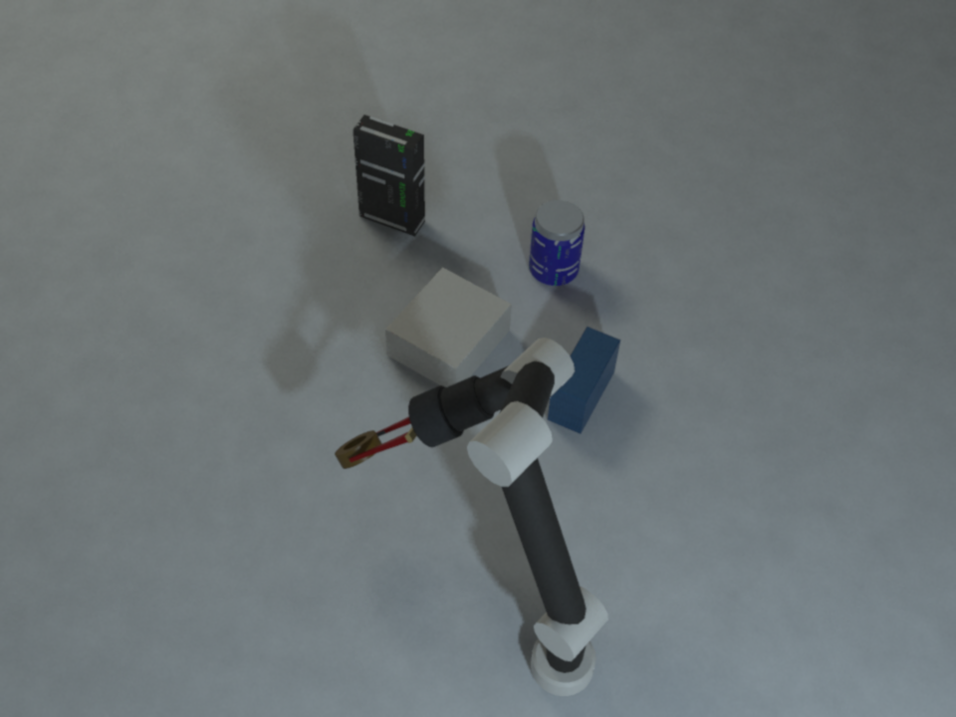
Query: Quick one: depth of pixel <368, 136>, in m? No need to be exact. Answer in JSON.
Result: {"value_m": 1.7}
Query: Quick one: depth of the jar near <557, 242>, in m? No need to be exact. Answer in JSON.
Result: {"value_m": 1.7}
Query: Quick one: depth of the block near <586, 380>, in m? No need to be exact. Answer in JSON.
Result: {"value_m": 1.6}
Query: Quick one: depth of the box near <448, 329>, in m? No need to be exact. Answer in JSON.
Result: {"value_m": 1.7}
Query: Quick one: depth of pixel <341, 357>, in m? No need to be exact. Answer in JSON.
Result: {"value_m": 1.7}
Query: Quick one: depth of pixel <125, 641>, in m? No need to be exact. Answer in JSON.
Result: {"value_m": 1.5}
